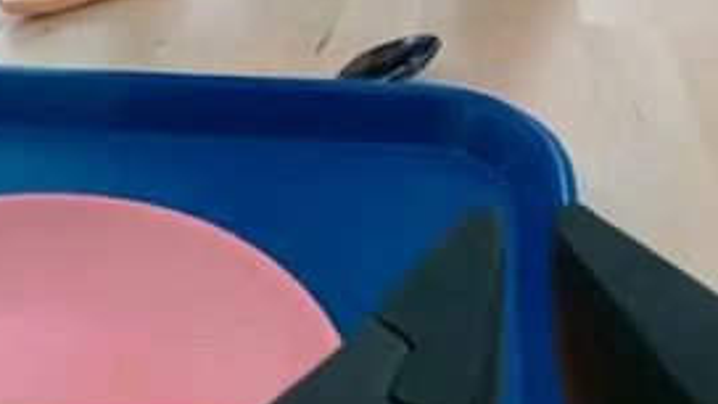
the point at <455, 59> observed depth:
17.3 inches.
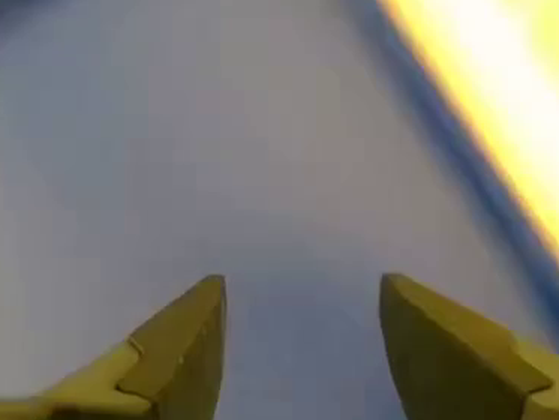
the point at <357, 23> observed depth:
10.9 inches.
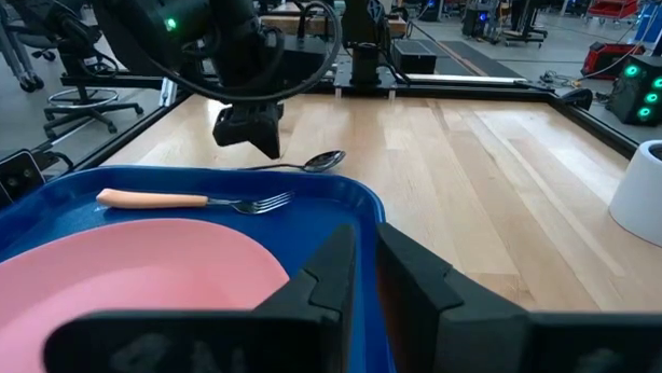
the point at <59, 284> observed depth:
9.0 inches.
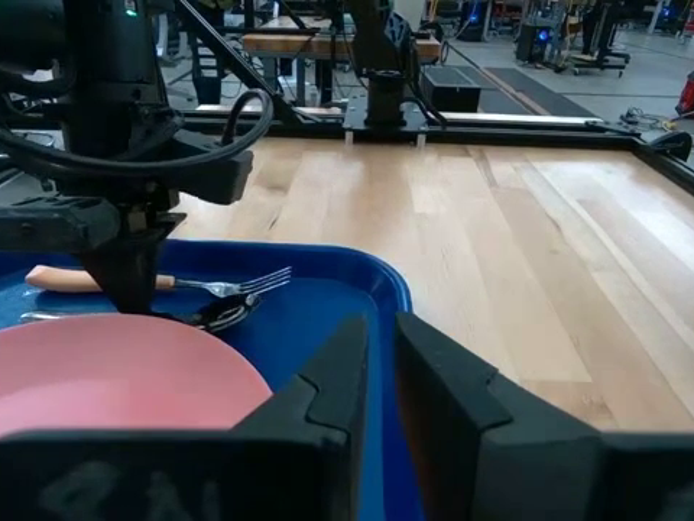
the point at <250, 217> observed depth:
18.4 inches.
